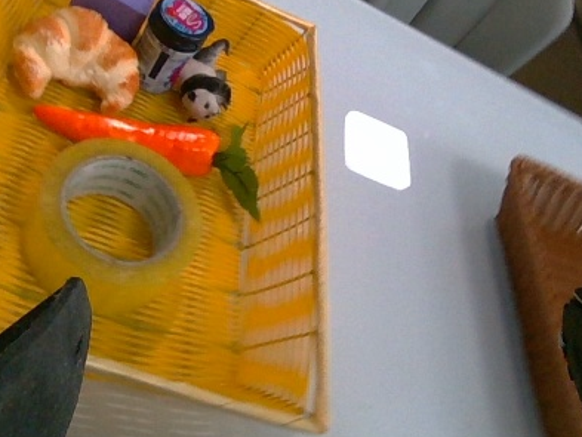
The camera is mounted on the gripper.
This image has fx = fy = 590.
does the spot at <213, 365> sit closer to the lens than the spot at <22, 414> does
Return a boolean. False
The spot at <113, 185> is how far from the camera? 0.417 m
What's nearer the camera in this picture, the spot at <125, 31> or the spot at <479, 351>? The spot at <125, 31>
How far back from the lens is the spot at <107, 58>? 0.443 m
